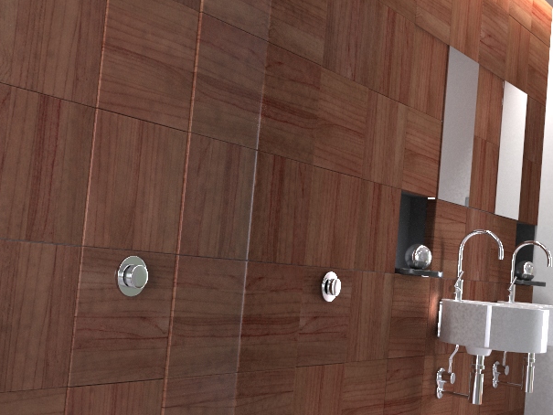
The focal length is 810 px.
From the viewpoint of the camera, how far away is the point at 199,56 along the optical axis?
2.11 m

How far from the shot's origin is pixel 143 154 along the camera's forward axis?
1.96 meters

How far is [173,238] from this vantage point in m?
2.06

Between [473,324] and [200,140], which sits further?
[200,140]

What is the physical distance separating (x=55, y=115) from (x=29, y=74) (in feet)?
0.35

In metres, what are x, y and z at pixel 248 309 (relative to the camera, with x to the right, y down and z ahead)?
(-0.08, 0.29, 2.29)

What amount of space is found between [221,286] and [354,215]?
1.35 feet

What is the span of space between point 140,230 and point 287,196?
474mm

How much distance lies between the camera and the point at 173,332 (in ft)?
6.76

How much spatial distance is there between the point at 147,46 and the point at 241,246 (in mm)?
635

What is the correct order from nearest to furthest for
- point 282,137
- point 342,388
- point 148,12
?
point 148,12
point 342,388
point 282,137

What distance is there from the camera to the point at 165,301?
2045 mm

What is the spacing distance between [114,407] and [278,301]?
21.7 inches

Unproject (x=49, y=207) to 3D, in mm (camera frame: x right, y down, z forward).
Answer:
(-493, 1, 1739)

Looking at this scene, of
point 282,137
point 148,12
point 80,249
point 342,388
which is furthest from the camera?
point 282,137

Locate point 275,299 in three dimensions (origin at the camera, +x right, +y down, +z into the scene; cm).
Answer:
(0, 25, 224)

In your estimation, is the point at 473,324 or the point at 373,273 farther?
the point at 373,273

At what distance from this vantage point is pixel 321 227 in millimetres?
2180

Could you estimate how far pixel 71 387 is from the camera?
1.81m

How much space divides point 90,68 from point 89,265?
450mm

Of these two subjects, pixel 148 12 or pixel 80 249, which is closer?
pixel 80 249

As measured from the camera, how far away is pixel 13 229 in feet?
5.46

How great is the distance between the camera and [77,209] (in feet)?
5.91
